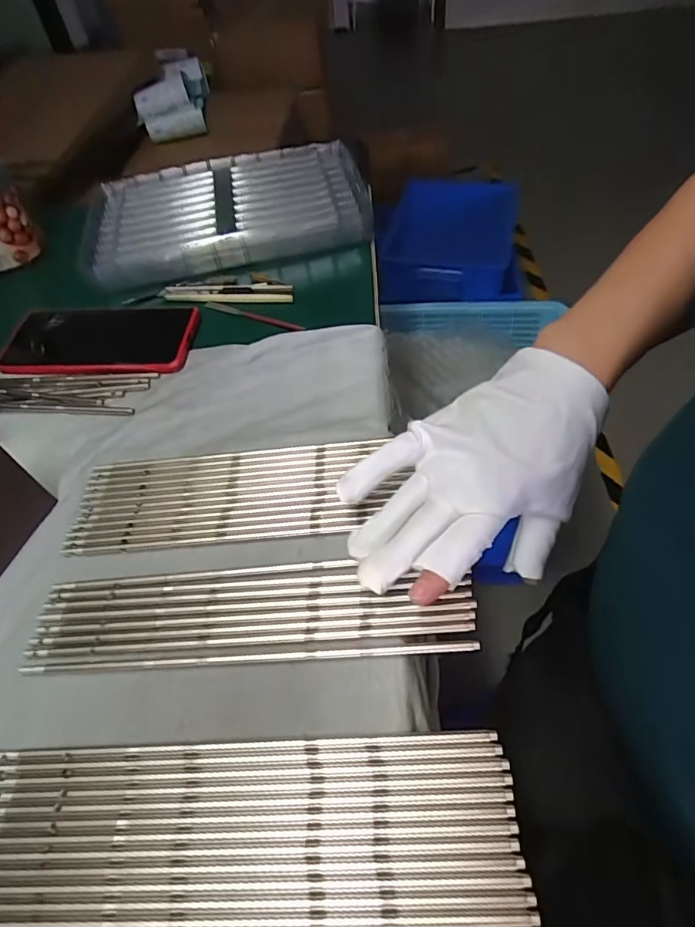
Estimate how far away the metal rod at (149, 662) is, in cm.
28.1
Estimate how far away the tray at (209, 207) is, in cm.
54.6
